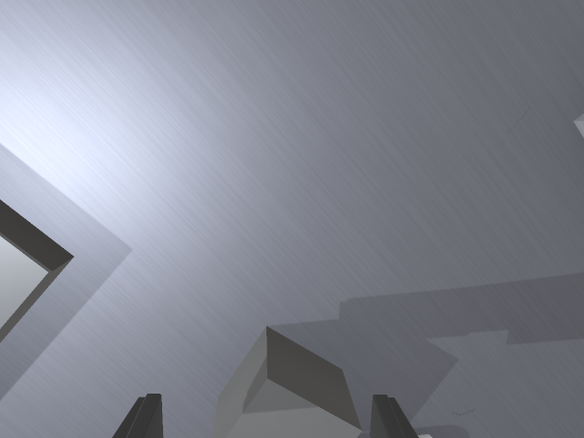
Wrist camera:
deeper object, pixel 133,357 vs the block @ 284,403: Pixel 133,357.
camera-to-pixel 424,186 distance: 19.4 centimetres.
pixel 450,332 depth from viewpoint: 21.0 centimetres.
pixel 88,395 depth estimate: 20.4 centimetres.
